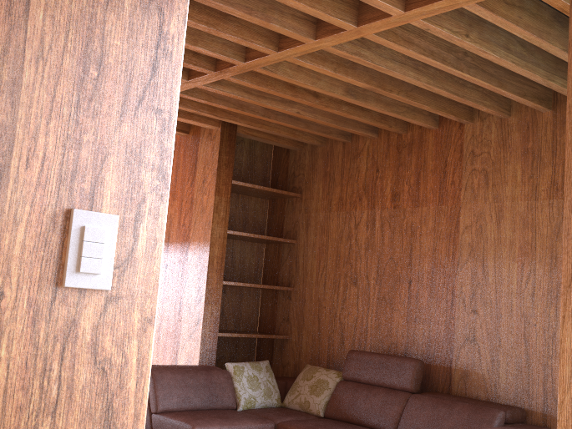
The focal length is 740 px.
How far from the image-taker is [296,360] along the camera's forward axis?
5779 mm

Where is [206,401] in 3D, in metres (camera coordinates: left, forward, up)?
(0.51, 4.84, -1.21)

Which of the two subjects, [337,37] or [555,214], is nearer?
[337,37]

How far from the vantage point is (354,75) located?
13.4 ft

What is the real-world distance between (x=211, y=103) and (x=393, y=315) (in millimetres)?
1894

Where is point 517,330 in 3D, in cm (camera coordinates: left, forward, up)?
(-136, 435, -68)

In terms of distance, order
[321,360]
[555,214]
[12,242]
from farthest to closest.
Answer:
[321,360], [555,214], [12,242]

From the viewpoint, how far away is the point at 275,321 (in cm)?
604

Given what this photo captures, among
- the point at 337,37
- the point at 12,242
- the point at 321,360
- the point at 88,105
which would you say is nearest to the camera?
the point at 12,242

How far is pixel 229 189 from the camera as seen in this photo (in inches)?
218

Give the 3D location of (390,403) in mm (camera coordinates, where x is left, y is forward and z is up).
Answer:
(-645, 4587, -1168)

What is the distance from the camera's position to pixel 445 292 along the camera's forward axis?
4782 mm

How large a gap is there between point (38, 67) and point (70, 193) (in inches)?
8.1

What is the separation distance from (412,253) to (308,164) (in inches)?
52.9

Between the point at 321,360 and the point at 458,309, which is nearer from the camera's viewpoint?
the point at 458,309

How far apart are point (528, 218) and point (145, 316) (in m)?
3.55

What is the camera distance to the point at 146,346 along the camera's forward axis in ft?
4.18

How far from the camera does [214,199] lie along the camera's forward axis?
17.9 ft

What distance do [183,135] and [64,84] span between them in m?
4.76

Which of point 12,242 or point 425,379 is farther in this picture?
point 425,379

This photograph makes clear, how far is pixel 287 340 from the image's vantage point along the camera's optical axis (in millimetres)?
5893

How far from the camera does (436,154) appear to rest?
4.99 m

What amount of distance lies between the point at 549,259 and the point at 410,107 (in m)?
1.32
